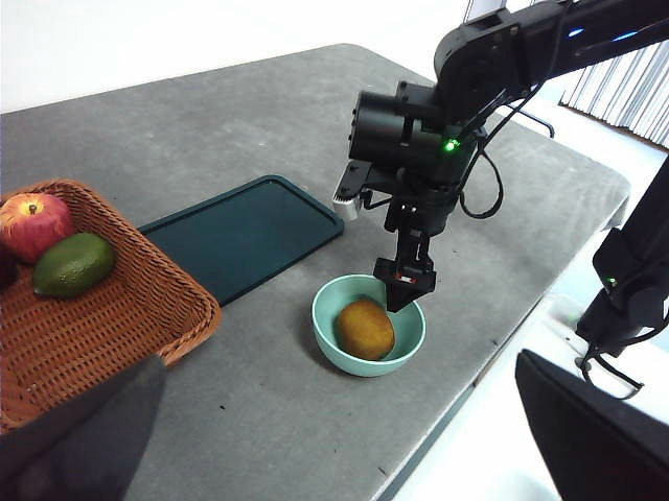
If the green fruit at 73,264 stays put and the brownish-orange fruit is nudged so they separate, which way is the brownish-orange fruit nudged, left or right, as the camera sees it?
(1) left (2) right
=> (2)
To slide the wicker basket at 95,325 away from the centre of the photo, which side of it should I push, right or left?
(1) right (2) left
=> (1)
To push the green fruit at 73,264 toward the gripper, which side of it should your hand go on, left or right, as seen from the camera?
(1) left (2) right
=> (1)
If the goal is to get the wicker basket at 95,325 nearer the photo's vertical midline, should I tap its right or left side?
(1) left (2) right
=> (1)
